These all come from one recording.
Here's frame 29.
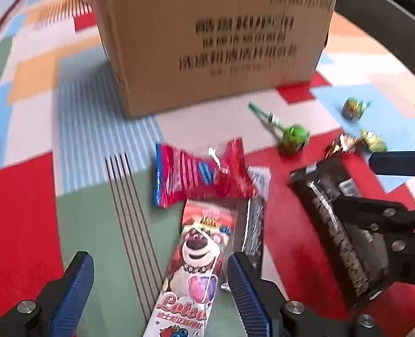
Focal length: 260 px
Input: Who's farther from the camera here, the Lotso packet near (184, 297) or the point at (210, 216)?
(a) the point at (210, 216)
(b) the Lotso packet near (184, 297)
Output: (a)
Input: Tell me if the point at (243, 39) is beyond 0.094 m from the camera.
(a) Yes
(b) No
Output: (a)
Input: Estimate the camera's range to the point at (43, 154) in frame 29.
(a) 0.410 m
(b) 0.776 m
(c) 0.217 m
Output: (c)
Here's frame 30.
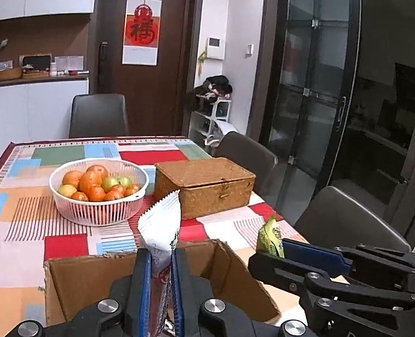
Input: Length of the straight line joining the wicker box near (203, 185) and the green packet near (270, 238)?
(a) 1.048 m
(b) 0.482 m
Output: (b)
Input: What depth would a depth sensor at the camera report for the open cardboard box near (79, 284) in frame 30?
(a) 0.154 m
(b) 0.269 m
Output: (b)
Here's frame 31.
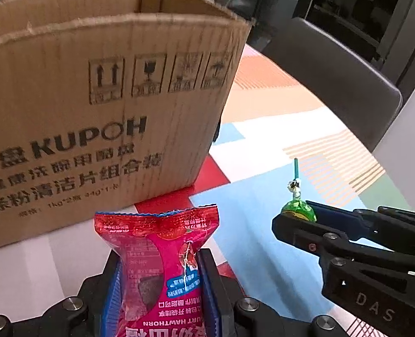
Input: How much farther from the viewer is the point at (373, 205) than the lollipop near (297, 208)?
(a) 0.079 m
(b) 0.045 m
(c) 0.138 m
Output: (c)
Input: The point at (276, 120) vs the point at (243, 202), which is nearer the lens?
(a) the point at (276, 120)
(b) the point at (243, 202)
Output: (b)
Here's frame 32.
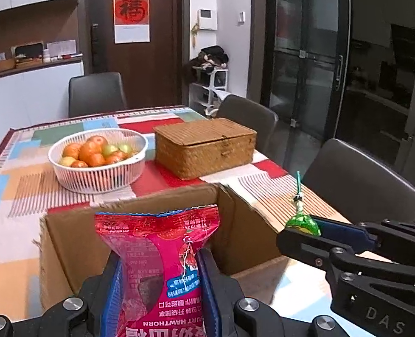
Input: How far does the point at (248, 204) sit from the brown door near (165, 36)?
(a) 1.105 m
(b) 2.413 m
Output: (b)
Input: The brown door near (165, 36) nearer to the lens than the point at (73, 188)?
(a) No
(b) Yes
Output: (a)
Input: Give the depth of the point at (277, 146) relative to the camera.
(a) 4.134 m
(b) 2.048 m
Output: (b)
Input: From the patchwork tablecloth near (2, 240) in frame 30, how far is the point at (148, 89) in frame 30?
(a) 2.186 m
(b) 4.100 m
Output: (a)
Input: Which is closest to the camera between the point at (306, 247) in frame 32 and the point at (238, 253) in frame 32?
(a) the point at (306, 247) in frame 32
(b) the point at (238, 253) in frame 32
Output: (a)
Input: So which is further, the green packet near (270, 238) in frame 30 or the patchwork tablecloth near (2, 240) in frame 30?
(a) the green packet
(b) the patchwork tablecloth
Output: (b)
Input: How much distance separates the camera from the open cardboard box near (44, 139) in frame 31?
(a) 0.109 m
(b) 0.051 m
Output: (a)
